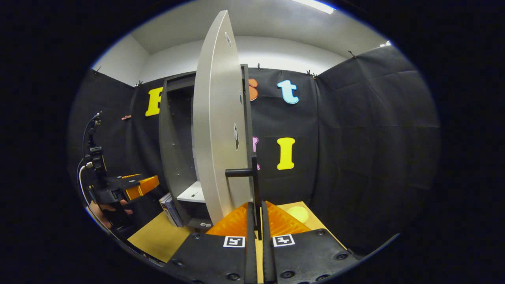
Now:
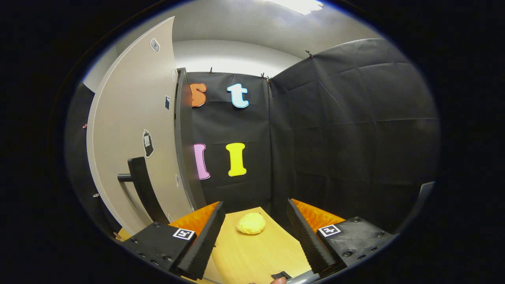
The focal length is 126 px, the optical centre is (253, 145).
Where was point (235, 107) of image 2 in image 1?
[286, 103]
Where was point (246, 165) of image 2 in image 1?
[294, 159]
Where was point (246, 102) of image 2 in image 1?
[296, 99]
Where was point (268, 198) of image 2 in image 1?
[309, 194]
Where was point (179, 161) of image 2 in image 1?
[250, 152]
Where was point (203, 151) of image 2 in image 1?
[256, 144]
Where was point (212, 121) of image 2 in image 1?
[265, 115]
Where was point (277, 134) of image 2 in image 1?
[326, 131]
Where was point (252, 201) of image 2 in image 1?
[295, 195]
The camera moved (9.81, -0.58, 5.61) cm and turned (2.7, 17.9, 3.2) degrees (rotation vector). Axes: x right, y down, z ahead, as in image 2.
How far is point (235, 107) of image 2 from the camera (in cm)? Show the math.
Same point in image 1: (286, 103)
Lens distortion: too large to triangulate
Estimated depth ≈ 112.9 cm
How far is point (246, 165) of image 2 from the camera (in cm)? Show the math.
Same point in image 1: (294, 159)
Lens distortion: small
Without the rotation = (294, 159) rotated by (-2.7, -17.9, -3.2) degrees = (254, 163)
Disparity in x = 254 - 246 = 8 px, too small to triangulate
Estimated depth ≈ 115.8 cm
